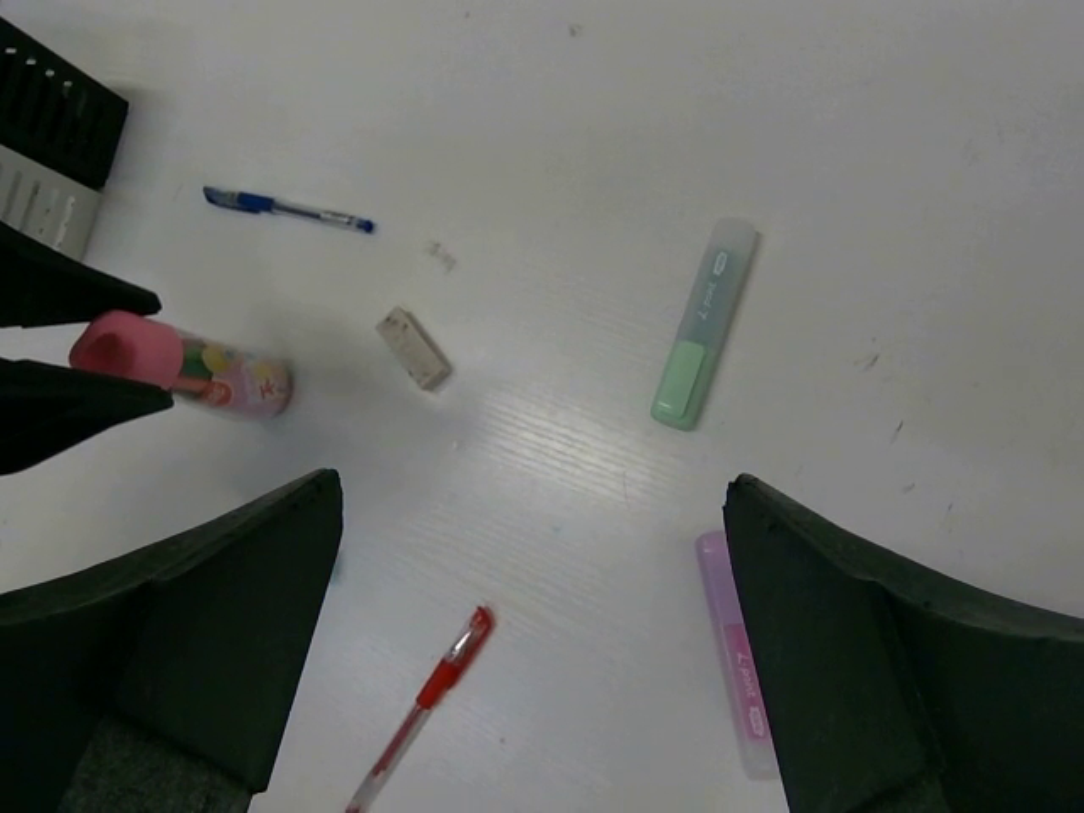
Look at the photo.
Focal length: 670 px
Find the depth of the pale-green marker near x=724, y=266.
That's 36 cm.
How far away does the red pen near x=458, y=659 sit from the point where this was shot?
I'd estimate 37 cm.
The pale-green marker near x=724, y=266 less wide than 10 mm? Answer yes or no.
No
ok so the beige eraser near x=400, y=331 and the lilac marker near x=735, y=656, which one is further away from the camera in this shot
The more distant is the beige eraser.
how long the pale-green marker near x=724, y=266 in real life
That's around 12 cm.
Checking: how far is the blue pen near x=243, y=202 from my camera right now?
About 47 cm from the camera.
